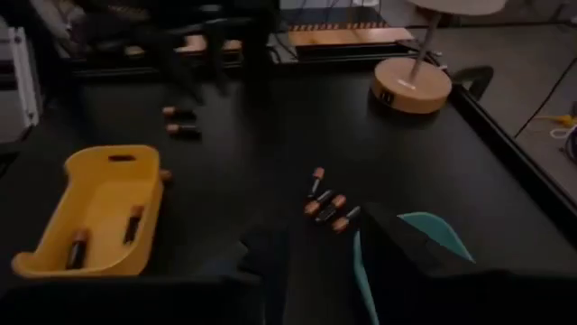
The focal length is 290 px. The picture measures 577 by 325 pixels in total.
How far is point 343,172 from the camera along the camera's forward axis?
1.374 feet

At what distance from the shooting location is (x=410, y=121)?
501mm

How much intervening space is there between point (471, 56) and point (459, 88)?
7.274 ft

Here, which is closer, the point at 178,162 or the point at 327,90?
the point at 178,162

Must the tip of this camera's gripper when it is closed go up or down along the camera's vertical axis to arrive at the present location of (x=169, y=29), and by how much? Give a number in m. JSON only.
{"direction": "up", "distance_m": 0.150}

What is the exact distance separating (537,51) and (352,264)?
306.5 cm

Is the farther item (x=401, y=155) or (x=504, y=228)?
(x=401, y=155)

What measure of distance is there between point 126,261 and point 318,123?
0.332m

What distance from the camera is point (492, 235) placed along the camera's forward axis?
1.194 feet

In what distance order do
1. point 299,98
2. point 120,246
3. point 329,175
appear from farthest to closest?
point 299,98 → point 329,175 → point 120,246

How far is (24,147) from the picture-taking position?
1.382ft

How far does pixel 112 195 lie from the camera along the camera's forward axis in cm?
37.0

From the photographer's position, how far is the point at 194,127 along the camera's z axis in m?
0.448

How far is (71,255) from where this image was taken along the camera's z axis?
310 millimetres

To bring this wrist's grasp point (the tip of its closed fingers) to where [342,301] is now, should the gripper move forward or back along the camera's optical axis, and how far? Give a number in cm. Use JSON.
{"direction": "forward", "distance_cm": 19.5}

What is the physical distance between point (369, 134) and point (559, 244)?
277 millimetres

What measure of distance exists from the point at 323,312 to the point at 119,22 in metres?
0.336

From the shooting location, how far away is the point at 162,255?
32.7 centimetres

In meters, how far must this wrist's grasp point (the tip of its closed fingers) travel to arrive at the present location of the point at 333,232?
0.259

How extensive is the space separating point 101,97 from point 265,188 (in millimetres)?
345

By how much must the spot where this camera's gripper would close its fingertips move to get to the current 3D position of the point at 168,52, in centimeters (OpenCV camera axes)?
(-13.3, -13.0, 18.4)

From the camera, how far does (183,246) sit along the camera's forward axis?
1.102ft

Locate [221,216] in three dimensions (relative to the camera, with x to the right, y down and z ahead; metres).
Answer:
(-0.086, 0.065, 0.364)

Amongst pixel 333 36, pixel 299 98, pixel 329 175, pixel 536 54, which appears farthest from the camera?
pixel 536 54

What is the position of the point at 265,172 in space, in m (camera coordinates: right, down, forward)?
(-0.035, 0.013, 0.412)

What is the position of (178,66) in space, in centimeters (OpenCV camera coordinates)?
(-11.6, -10.0, 30.1)
